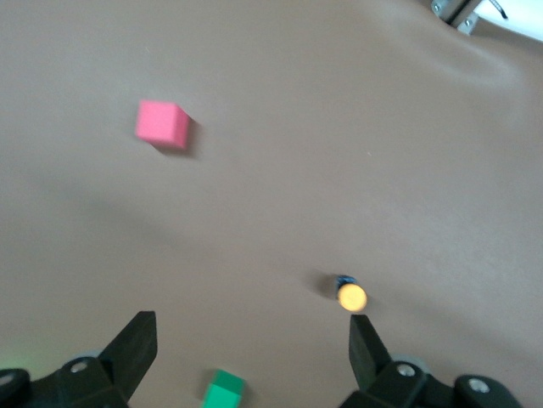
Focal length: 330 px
Find the real distance, not the image one, between the surface at (212,243) and the surface at (288,369). Use inches. Format: JSON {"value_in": 9.8}
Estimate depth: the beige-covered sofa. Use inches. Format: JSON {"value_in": null}
What is the direct line distance between the surface at (273,321) and the surface at (450,42) (inches)? Format: JSON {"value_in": 22.1}
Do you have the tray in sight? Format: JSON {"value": false}
